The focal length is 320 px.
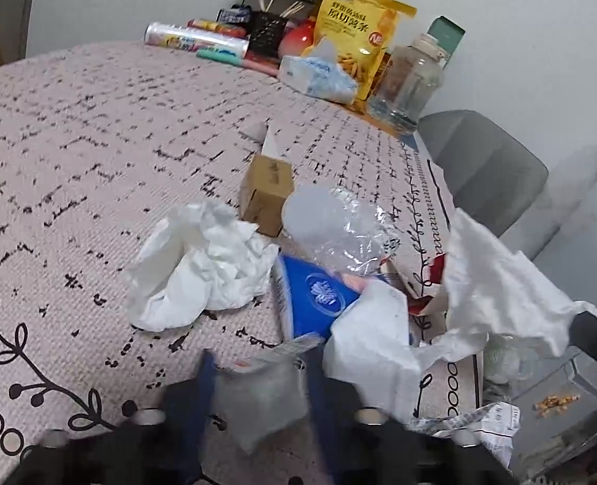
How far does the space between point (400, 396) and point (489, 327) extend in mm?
65

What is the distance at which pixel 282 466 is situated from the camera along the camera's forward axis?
104mm

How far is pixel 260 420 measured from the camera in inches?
4.38

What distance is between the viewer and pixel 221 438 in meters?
0.103

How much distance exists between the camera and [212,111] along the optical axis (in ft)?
1.043

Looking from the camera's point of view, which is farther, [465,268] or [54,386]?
[465,268]

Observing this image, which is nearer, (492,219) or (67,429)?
(67,429)

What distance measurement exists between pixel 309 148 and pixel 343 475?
31.9 cm

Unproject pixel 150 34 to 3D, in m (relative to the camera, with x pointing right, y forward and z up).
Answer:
(-0.257, 0.466, 0.402)

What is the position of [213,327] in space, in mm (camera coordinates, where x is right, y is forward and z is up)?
(-38, 138, -38)

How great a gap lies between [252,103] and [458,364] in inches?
14.44

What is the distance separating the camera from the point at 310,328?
0.140 meters

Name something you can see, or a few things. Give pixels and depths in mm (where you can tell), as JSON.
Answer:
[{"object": "small cardboard box", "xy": [266, 192], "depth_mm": 179}, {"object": "crumpled white tissue", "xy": [201, 266], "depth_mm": 124}, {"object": "crushed clear plastic bottle", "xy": [337, 224]}, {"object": "blue tissue pack", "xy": [311, 302], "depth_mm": 147}, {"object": "clear plastic wrapper", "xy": [264, 402]}]

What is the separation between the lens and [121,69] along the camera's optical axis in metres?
0.343

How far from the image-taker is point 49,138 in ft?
0.613

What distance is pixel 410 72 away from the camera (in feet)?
1.810

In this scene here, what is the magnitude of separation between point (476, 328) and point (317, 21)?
0.723 meters

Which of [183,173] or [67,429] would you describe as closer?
[67,429]
